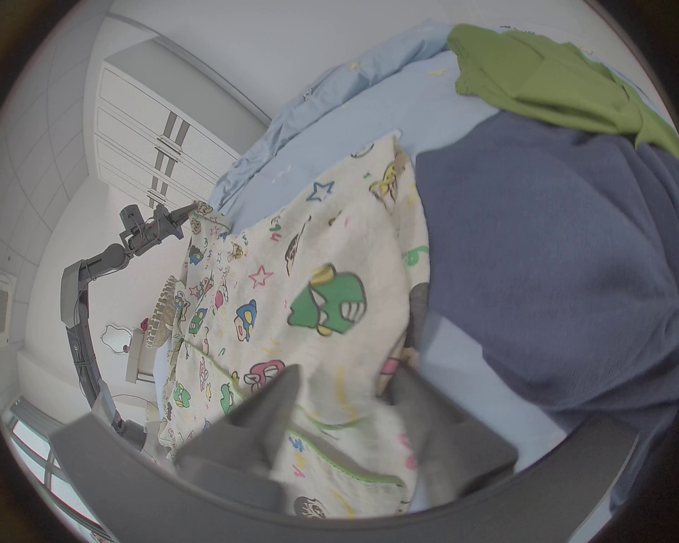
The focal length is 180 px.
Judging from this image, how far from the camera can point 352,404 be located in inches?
3.02

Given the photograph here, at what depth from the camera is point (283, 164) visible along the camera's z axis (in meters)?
0.362

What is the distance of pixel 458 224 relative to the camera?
0.257ft

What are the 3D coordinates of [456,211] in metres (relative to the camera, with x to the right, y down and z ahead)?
(0.060, -0.031, 0.082)

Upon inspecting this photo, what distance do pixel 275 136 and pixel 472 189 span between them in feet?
2.004

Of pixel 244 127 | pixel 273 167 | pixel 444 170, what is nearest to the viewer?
pixel 444 170

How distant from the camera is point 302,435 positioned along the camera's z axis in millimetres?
83

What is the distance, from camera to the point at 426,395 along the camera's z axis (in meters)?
0.063

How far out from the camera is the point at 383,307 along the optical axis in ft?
0.276

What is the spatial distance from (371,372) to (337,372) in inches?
0.64

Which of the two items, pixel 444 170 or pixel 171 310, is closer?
pixel 444 170

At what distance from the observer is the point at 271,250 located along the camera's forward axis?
0.553ft

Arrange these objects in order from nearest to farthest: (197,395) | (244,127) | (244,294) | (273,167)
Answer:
(244,294), (197,395), (273,167), (244,127)

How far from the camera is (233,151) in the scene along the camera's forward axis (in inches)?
40.12

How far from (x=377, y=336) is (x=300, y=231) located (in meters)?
0.109

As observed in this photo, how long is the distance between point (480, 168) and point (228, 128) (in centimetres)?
156.5

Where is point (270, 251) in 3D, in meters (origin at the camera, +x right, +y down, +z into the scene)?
(-0.066, -0.019, 0.169)

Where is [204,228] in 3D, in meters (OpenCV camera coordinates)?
(-0.319, -0.105, 0.372)

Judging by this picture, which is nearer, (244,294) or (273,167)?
(244,294)

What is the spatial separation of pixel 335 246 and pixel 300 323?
4.8 cm

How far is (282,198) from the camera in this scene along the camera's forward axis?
0.880 feet

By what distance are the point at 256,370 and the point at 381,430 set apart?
0.096 meters

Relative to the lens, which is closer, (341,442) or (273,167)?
(341,442)
